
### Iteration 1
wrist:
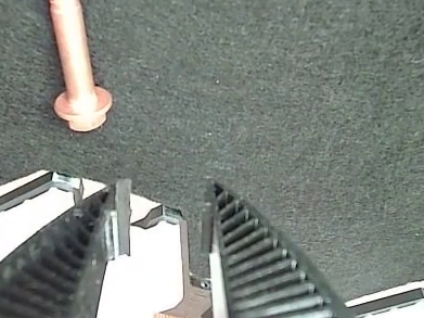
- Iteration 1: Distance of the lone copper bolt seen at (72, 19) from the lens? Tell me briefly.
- The depth is 5.9 inches.

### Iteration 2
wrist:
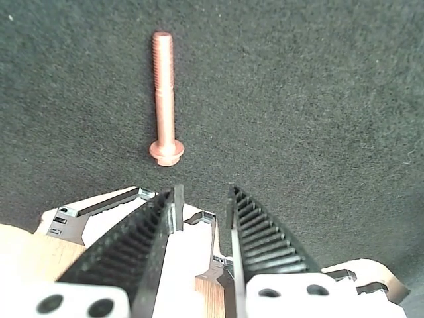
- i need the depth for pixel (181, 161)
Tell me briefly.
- 7.7 inches from the camera.

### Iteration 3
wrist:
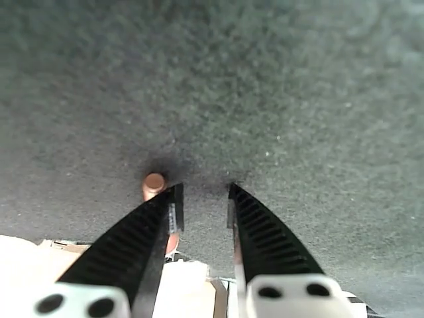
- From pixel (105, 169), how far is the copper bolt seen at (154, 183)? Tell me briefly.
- It's about 1.0 inches.

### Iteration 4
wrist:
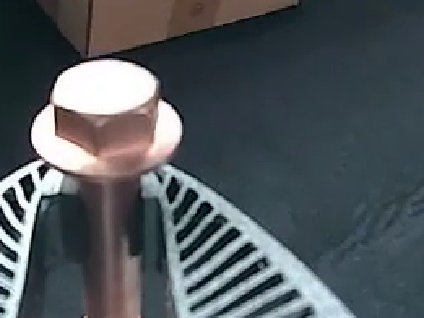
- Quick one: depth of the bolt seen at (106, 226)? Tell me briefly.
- 4.8 inches from the camera.
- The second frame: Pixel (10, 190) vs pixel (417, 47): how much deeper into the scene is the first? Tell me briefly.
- Pixel (10, 190) is farther by 3.3 inches.
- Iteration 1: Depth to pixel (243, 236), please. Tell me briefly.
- The camera is 4.4 inches from pixel (243, 236).
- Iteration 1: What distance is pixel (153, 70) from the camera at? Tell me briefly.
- It's roughly 6.8 inches from the lens.
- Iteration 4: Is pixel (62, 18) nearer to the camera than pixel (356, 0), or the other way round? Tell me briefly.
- Pixel (62, 18) is nearer the lens.
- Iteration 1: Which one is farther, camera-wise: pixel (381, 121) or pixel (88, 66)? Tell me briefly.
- That's pixel (381, 121).
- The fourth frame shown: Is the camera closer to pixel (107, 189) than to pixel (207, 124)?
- Yep
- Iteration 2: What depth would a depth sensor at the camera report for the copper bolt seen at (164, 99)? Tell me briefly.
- 6.2 inches, roughly.
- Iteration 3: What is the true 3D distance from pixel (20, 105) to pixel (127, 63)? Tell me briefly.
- That's roughly 2.0 inches.
